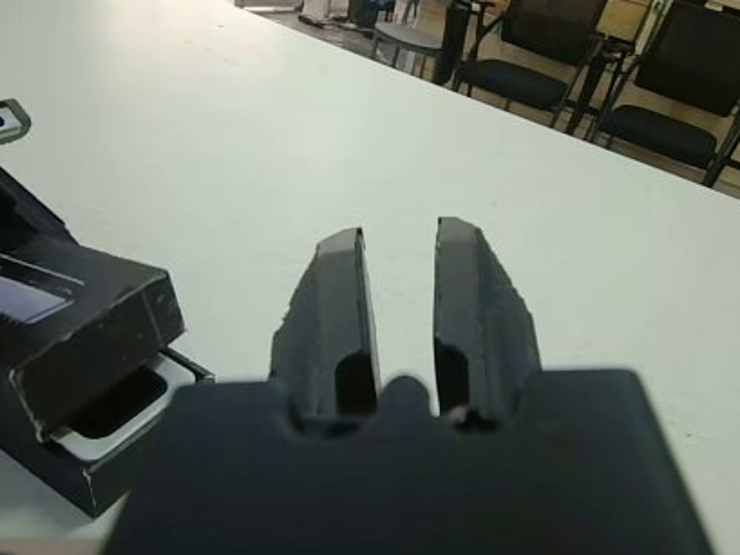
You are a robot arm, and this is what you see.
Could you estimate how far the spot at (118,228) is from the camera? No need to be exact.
Looks like 12 inches.
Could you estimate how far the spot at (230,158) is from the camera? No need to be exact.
Looks like 15 inches.
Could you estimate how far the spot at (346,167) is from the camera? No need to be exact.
Looks like 16 inches.
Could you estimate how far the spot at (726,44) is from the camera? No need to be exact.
Looks like 78 inches.
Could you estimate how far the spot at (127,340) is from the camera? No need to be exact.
Looks like 7 inches.
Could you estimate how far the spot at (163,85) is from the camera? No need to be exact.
Looks like 19 inches.
